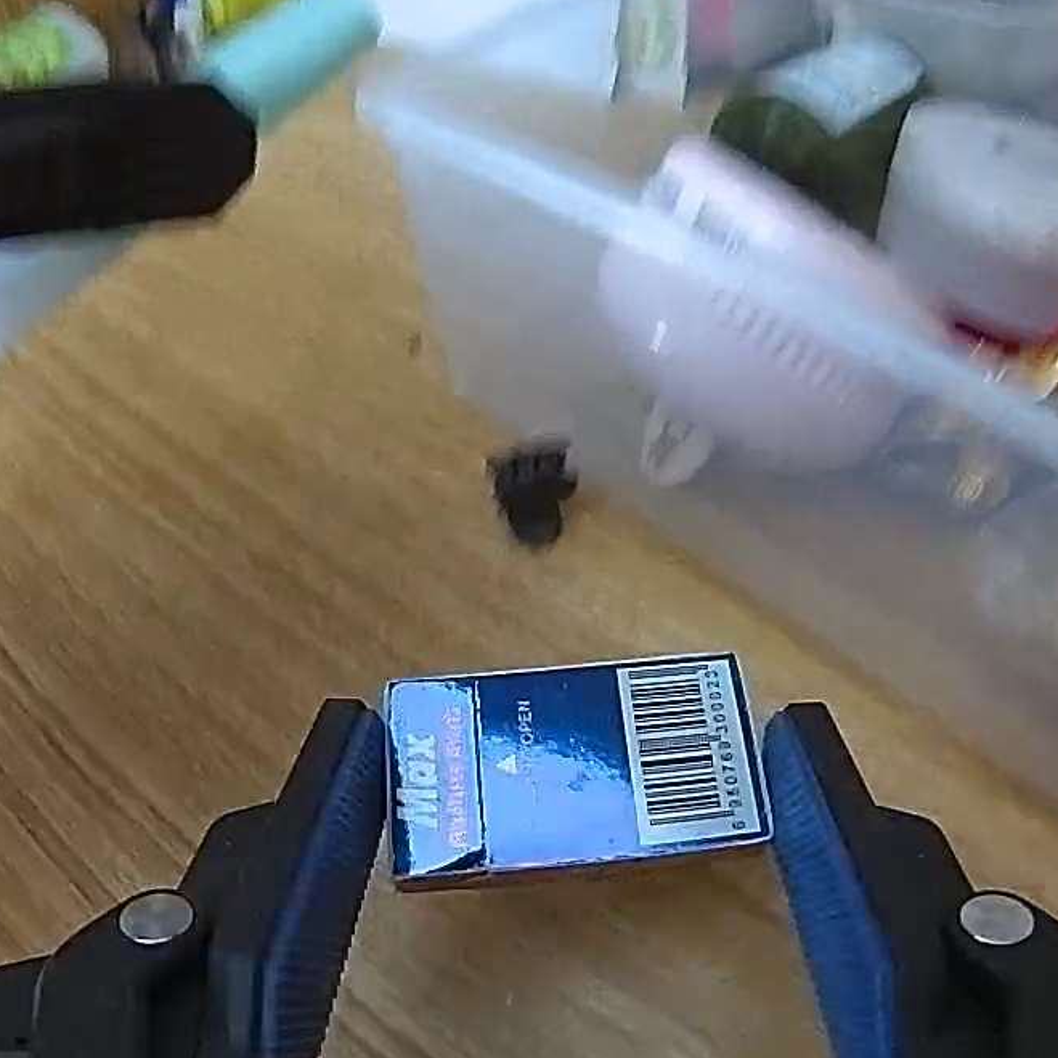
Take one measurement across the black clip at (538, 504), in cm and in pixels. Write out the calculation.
True size ≈ 2.0 cm
Opposite edges: (526, 443), (547, 547)
Apparent size = √((547 - 526)² + (547 - 443)²) = 106 px
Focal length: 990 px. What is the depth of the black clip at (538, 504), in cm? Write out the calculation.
Depth = focal length · true size / apparent size = 990 · 2.0 / 106 = 18.7 cm
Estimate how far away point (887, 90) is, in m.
0.21
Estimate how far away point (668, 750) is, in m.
0.12
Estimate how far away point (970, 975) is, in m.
0.07
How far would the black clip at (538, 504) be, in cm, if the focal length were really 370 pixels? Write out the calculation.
Depth = focal length · true size / apparent size = 370 · 2.0 / 106 = 7.0 cm
